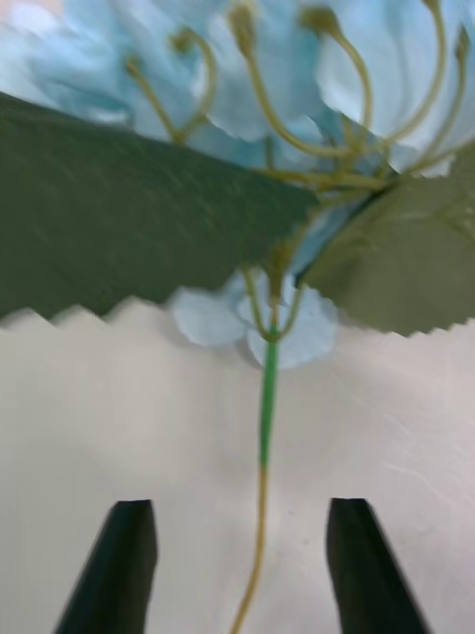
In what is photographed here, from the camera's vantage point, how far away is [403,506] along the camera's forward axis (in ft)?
0.49

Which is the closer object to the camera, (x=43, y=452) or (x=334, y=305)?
(x=334, y=305)

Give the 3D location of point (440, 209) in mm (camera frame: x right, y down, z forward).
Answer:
(79, -41, 146)

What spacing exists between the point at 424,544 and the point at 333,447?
0.05 m

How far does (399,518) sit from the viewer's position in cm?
15.0

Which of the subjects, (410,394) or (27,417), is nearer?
(410,394)

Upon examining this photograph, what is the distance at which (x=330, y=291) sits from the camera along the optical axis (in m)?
0.15

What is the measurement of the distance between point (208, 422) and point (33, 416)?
8.7 centimetres

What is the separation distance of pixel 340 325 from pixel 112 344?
0.330 ft

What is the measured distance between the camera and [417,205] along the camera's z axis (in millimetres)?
144

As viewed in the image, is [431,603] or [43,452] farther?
[43,452]

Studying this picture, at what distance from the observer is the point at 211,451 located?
16.6 cm

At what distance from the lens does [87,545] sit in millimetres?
178

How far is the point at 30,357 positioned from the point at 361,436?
15.5 cm

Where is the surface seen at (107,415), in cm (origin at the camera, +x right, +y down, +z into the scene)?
(-5.7, 4.4, 17.7)

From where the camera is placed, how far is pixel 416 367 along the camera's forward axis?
0.15 metres

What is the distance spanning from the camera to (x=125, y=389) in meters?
0.17

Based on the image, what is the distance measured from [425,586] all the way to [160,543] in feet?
0.35

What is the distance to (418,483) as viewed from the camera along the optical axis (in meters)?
0.15

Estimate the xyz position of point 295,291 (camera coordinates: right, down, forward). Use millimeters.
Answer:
(25, -11, 158)

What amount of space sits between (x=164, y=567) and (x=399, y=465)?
4.33 inches
